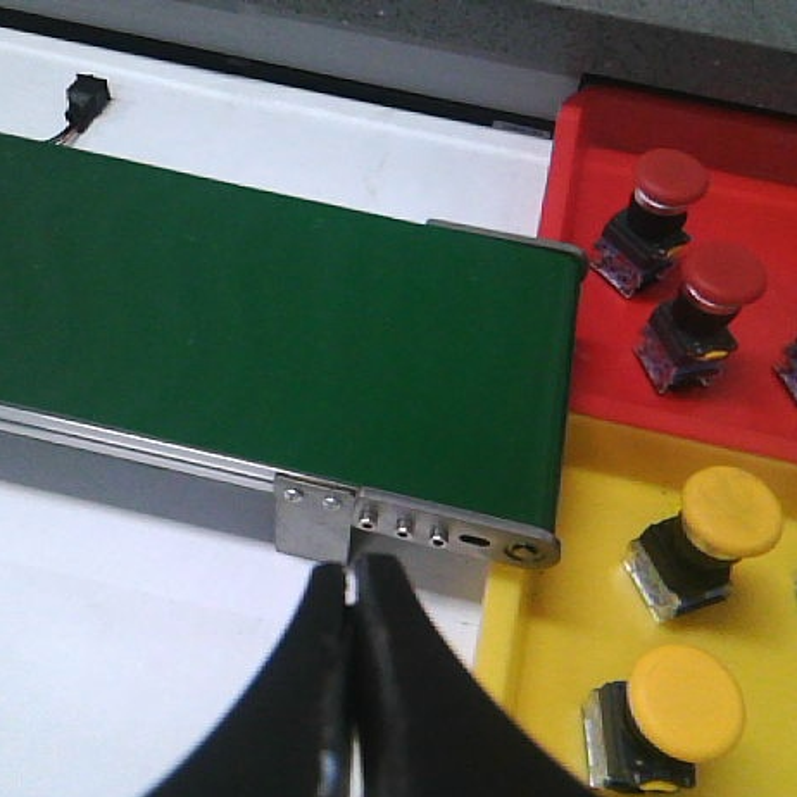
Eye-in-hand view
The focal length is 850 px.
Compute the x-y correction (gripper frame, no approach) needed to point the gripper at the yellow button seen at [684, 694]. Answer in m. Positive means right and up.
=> 0.106, -0.121
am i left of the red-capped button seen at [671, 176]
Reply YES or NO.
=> YES
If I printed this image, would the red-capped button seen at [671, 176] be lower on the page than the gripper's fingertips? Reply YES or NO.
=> NO
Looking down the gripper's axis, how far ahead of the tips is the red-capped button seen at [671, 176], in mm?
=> 341
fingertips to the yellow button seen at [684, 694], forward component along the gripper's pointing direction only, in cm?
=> 13.2
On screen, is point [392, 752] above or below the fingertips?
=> below
